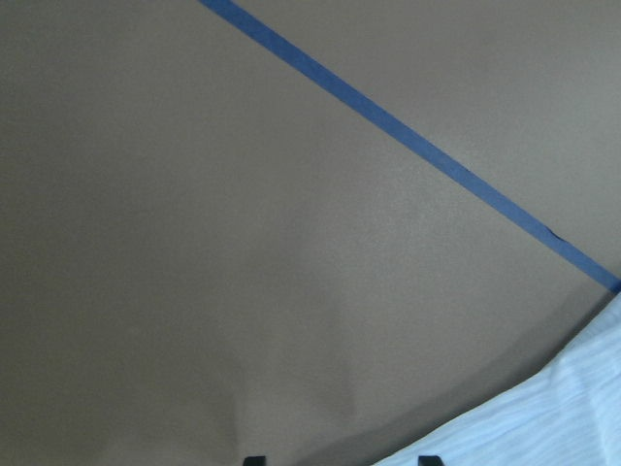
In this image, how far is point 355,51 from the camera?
0.217 m

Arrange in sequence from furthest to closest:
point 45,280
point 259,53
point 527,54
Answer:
point 527,54
point 259,53
point 45,280

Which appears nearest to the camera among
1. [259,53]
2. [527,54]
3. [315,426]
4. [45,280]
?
[45,280]

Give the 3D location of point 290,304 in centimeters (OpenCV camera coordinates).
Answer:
(-0.8, 2.8, 18.4)

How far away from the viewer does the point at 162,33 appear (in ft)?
0.609

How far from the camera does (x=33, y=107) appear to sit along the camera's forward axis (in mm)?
164

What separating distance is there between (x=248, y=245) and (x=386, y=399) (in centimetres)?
8.7

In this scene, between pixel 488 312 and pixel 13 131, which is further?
pixel 488 312

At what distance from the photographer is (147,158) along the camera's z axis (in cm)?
17.4

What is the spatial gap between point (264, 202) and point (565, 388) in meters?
0.162

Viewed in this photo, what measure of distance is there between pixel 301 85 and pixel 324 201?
2.12 inches

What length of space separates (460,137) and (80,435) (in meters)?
0.208

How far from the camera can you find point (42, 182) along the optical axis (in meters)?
0.160

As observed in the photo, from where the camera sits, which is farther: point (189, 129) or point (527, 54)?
point (527, 54)

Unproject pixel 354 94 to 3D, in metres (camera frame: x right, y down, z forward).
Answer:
(0.021, -0.066, 0.213)

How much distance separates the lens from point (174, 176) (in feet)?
0.580

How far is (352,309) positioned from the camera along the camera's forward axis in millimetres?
193

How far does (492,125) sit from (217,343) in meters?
0.178

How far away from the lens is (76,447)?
0.149 m

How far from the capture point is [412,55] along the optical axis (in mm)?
229

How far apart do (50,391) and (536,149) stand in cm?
25.1

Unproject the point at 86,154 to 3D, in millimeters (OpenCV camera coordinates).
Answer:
(-83, -30, 167)
